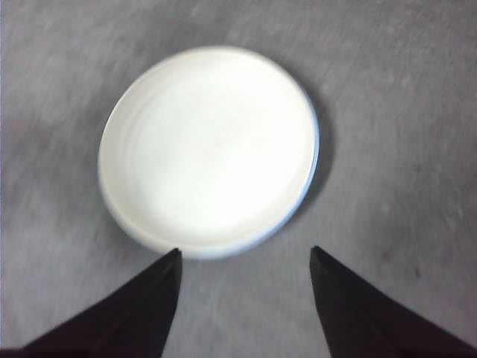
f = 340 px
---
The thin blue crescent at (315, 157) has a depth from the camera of 27.7 centimeters.
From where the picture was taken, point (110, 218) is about 35.3 centimeters away.
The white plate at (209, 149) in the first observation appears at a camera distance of 33.4 centimeters.
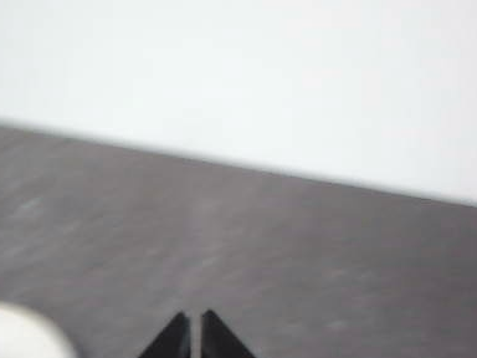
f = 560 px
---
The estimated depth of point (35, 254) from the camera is 61.1 centimeters.
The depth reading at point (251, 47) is 72.3 centimeters.
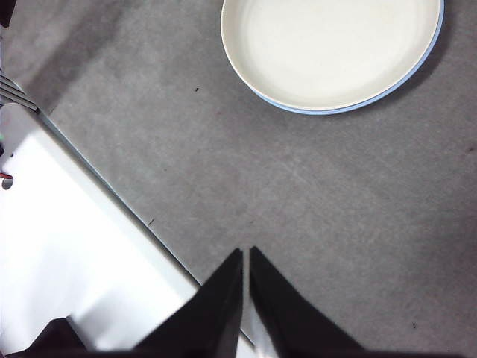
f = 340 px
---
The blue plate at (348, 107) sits 30.6 centimeters from the camera.
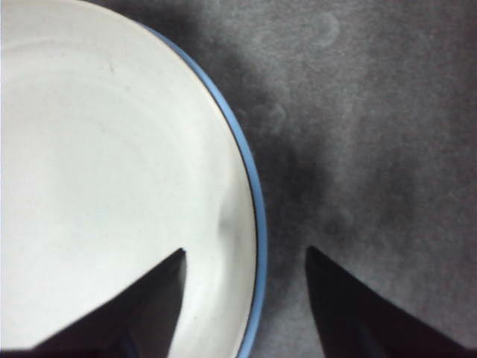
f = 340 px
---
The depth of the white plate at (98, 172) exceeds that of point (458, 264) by 3.9 centimeters.
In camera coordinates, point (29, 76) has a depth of 16.8 centimeters.
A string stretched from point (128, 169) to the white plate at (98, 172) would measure 1.8 centimeters.
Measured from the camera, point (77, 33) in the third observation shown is 46.5 centimeters away.
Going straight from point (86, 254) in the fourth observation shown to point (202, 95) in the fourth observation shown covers 9.9 centimeters.
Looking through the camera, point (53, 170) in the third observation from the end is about 77.5 centimeters away.
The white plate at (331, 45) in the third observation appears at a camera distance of 33.8 centimeters.
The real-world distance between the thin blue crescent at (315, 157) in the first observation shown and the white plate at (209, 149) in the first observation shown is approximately 11.0 centimeters.
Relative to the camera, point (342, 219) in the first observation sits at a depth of 28.3 centimeters.
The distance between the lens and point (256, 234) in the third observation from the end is 66.3 centimeters.
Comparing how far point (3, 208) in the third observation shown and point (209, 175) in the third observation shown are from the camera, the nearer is point (209, 175) in the third observation shown.
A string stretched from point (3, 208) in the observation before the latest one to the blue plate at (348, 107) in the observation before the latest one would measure 43.7 centimeters.
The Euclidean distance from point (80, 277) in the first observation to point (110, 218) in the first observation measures 6.5 centimeters.
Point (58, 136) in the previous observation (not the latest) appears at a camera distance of 43.7 centimeters.
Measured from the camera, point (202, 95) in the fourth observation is 12.8 centimeters away.
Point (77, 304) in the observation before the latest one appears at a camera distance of 36.9 centimeters.
